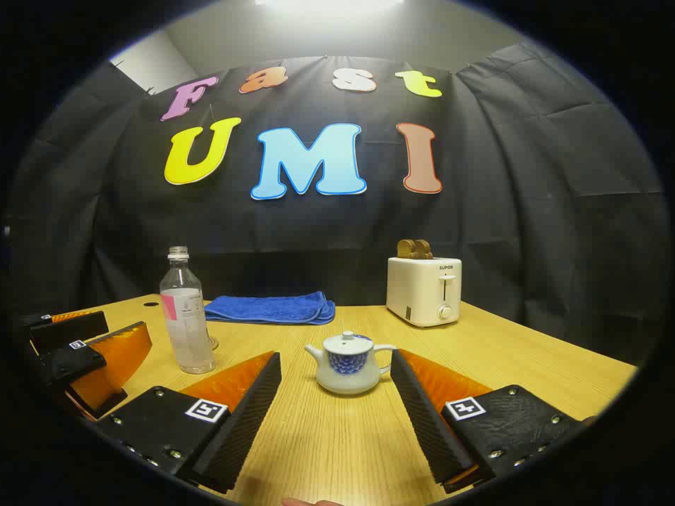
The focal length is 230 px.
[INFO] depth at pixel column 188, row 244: 62.4 centimetres.
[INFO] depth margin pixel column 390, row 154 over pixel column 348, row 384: 45.5 centimetres.
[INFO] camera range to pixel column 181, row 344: 22.4 centimetres.
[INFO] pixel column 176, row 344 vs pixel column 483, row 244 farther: Pixel column 483, row 244.
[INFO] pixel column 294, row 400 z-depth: 20.8 centimetres.
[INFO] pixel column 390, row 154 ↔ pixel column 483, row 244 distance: 46.8 centimetres.
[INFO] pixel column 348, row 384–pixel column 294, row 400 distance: 6.8 centimetres.
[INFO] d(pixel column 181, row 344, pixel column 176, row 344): 1.1 centimetres.
